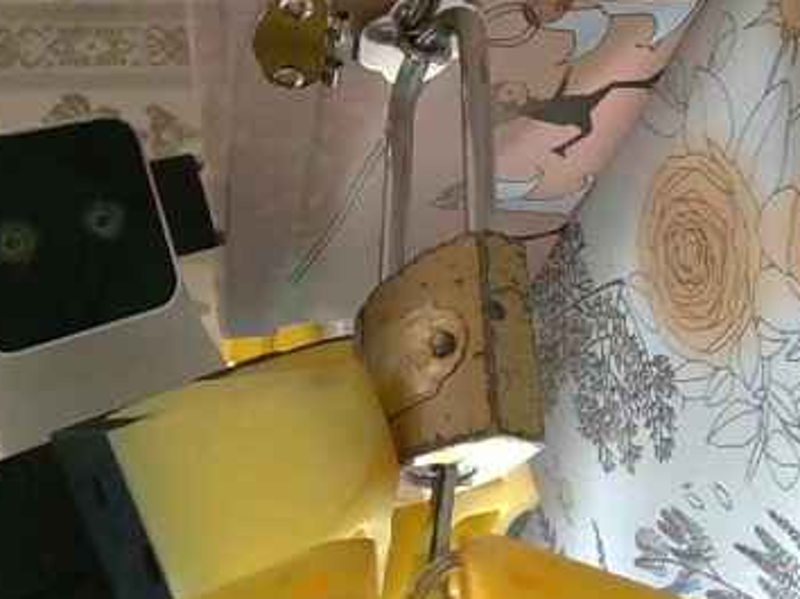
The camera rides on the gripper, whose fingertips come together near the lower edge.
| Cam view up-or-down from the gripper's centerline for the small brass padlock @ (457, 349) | up |
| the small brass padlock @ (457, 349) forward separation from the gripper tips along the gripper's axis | 0.7 in |
